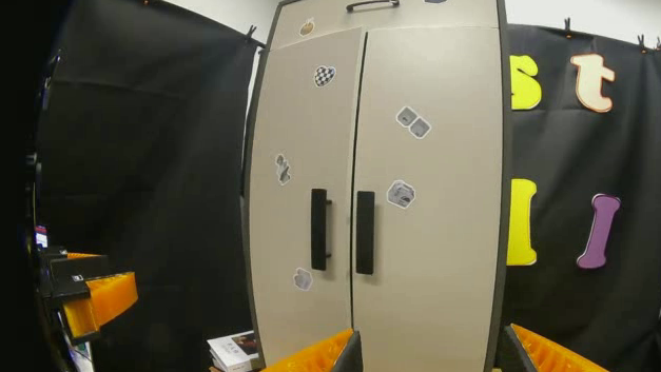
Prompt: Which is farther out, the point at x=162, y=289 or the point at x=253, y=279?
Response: The point at x=162, y=289.

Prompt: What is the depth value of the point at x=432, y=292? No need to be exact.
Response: About 484 mm.

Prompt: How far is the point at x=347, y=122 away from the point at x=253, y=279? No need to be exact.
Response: About 423 mm.

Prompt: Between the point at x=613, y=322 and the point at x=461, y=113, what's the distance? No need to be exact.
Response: About 1188 mm.

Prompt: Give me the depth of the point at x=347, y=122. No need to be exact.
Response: About 573 mm.

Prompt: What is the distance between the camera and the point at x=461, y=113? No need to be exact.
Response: About 481 mm.

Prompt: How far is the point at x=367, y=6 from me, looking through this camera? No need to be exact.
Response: About 609 mm.

